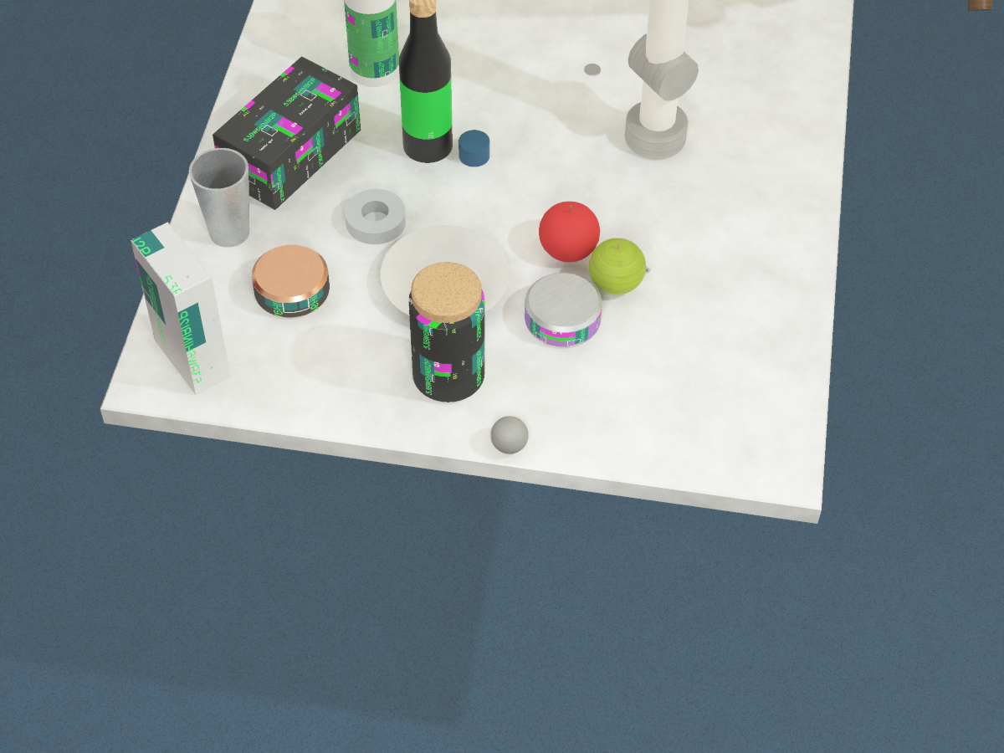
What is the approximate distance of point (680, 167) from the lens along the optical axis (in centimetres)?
209.8

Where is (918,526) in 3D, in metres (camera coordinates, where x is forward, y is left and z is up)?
(2.564, -0.610, -0.220)

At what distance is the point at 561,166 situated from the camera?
6.885ft

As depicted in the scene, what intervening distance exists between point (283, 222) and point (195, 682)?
72.0cm

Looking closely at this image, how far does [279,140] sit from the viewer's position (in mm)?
2014

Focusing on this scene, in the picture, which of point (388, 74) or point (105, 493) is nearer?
point (388, 74)

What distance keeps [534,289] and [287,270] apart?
0.276m

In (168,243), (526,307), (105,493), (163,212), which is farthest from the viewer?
(163,212)

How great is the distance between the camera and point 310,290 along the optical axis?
1.932 m

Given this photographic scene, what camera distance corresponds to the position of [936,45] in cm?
319.1

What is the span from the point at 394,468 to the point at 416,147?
67.8cm

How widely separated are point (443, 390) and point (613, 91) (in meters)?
0.526

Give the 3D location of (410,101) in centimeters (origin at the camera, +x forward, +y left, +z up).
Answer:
(202.7, 10.6, 31.8)

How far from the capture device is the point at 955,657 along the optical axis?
7.989 feet

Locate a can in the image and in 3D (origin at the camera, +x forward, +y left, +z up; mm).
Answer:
(563, 309), at (1918, -67, 73)

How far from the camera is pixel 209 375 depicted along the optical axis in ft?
6.159

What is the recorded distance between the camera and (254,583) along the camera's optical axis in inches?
98.33

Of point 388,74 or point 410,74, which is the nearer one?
point 410,74
